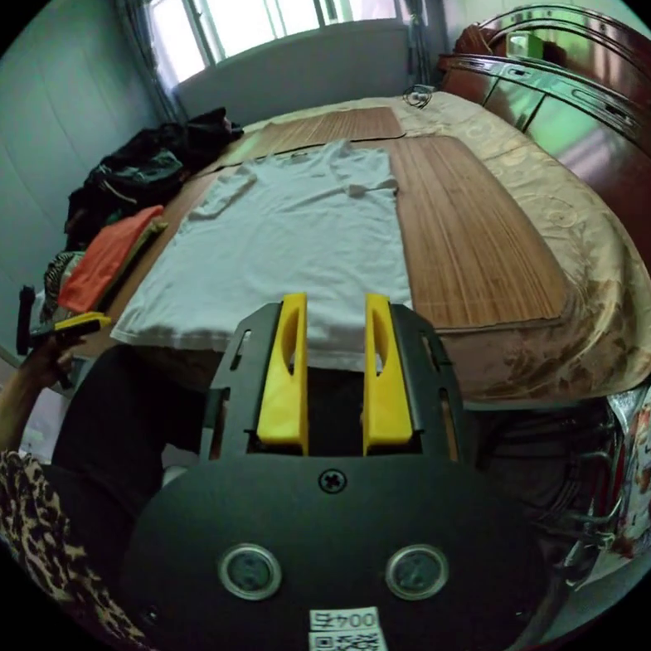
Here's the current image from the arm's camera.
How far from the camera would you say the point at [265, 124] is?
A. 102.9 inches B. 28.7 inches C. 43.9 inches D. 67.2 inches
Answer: C.
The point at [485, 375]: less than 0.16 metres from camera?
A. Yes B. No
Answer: B.
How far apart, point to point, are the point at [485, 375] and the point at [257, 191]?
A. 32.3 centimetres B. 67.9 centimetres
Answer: B.
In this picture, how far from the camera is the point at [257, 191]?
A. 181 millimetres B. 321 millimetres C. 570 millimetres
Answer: C.
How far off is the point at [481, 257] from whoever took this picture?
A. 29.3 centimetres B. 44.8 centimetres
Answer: A.
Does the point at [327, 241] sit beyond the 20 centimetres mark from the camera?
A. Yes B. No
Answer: A.
